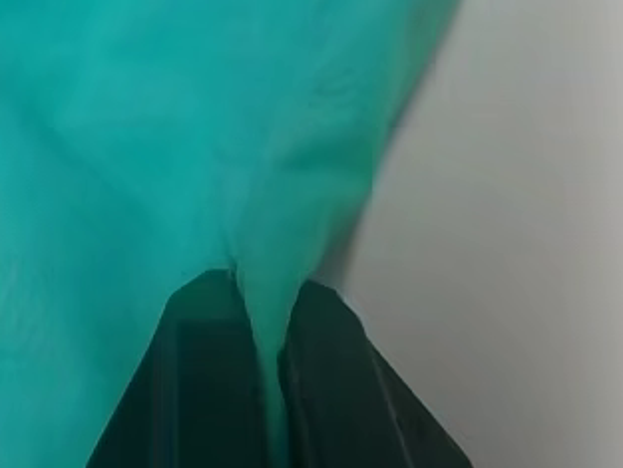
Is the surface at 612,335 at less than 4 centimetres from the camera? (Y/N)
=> N
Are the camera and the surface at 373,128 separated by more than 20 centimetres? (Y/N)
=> N
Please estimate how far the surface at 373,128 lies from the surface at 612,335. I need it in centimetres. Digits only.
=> 4.0
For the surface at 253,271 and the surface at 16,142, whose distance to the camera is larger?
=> surface at 16,142
